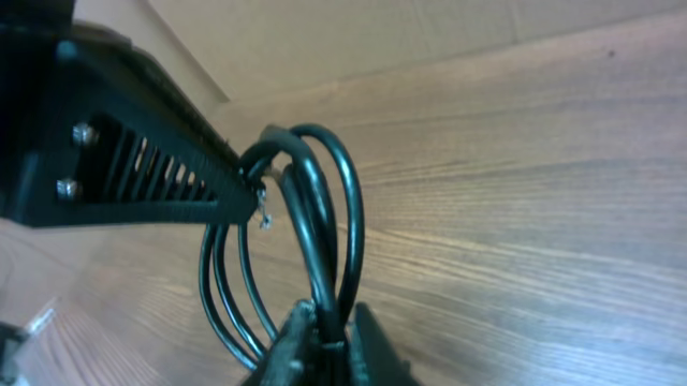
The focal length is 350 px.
Please tell me whether the cardboard wall at column 376, row 44 or the spot at column 115, row 258 is farther from the camera.
=> the spot at column 115, row 258
What depth does the camera see the spot at column 620, row 198 at?
=> approximately 34.3 centimetres
For this photo, is the spot at column 589, row 332 or the spot at column 557, row 248 closer to the camera?
=> the spot at column 589, row 332
In the actual world, the spot at column 557, row 248 is how far from the spot at column 298, row 67?
=> approximately 67.9 centimetres
Is the spot at column 298, row 67 out past 100 centimetres from the camera?
=> no
Which is the closer of the two, the spot at column 659, row 89 or the spot at column 185, row 23?
=> the spot at column 659, row 89
Roughly how far is the spot at column 589, row 332 from the cardboard wall at column 376, row 44 in the actual scene?
=> approximately 58.7 centimetres
So how far is the spot at column 115, row 258 from the spot at column 620, row 198?
=> approximately 94.1 centimetres
